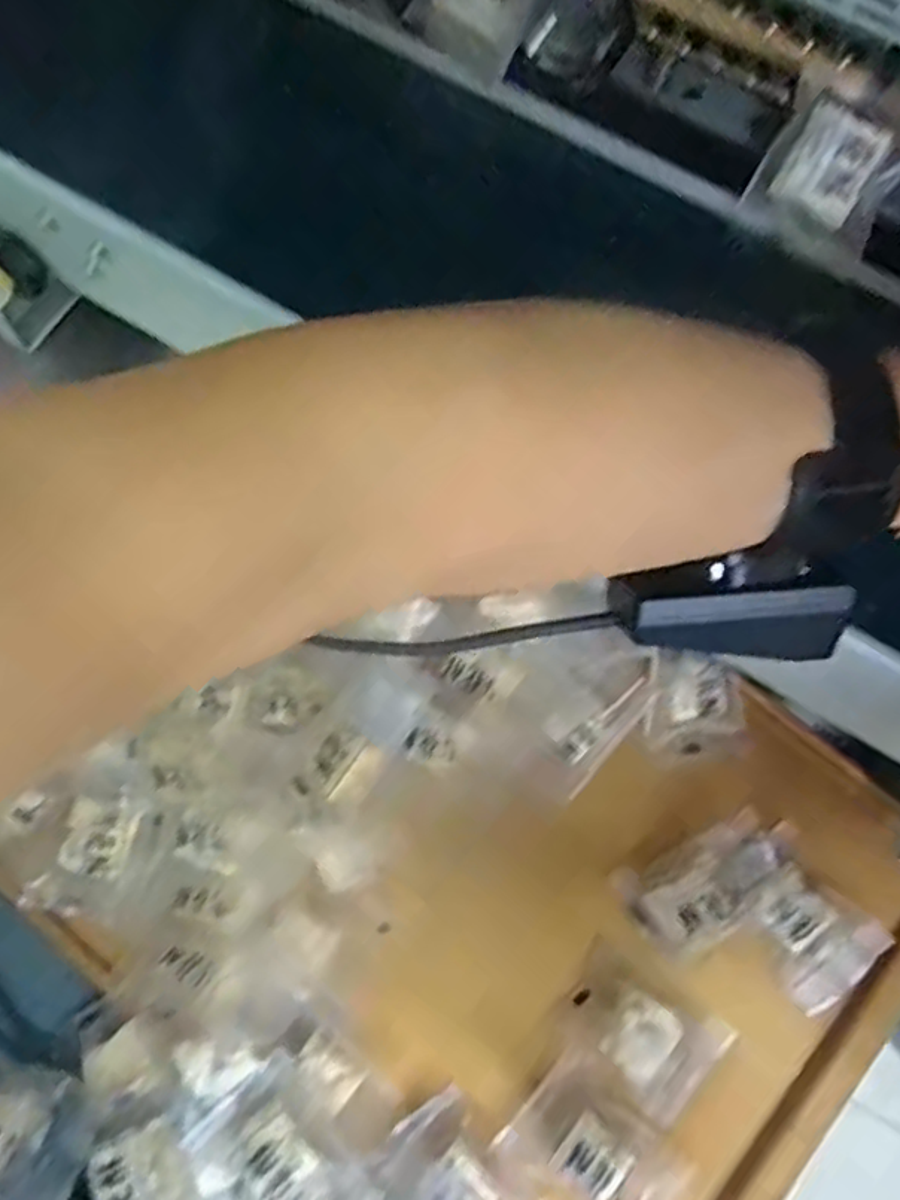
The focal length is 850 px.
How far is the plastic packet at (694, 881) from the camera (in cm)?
40.5
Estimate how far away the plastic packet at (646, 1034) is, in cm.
38.9
